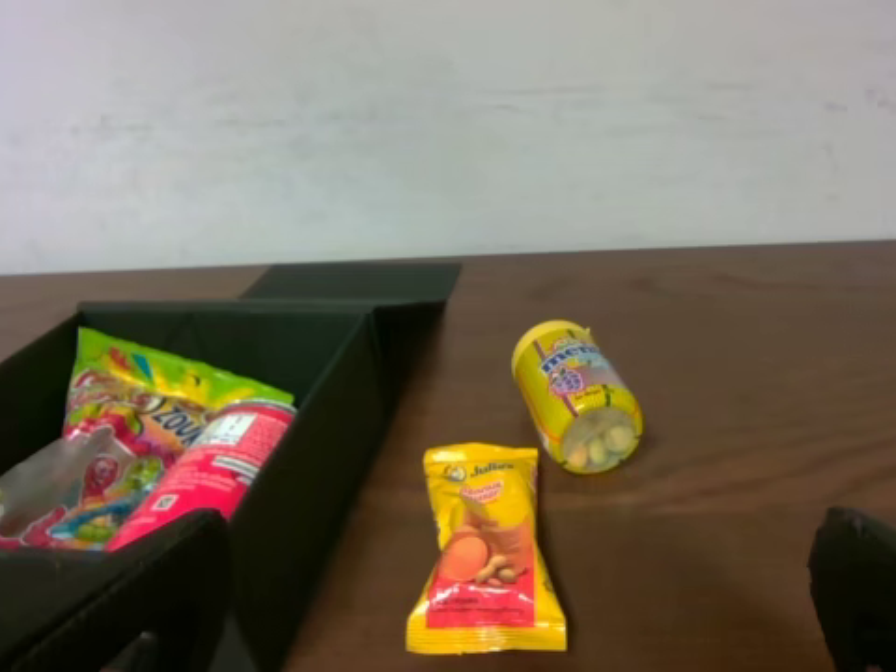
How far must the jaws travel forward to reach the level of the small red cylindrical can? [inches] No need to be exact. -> roughly 5 inches
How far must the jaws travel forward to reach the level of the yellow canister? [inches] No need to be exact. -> roughly 8 inches
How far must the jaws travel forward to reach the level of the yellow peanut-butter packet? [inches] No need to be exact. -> roughly 4 inches
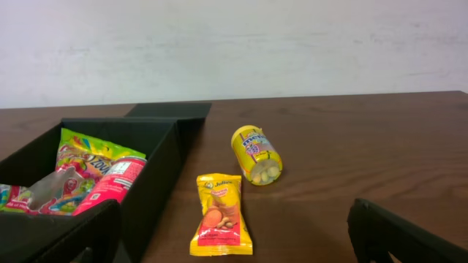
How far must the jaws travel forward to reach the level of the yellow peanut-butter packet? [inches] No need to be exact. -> roughly 4 inches
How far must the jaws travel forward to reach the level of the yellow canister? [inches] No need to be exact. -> roughly 8 inches
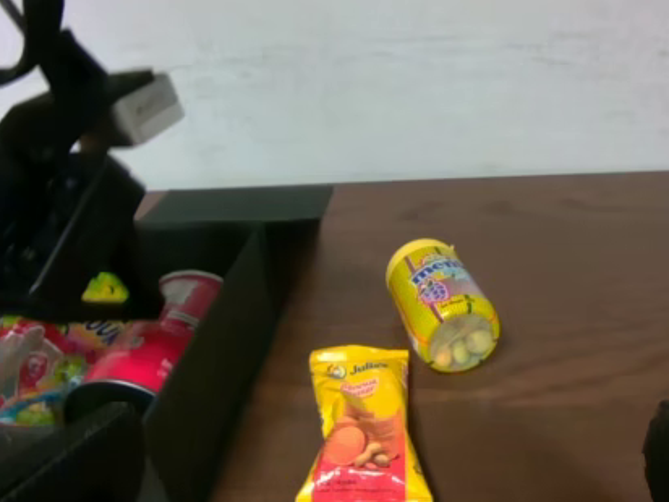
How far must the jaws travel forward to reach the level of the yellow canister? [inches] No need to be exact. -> roughly 8 inches
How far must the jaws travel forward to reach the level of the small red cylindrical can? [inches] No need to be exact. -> roughly 5 inches
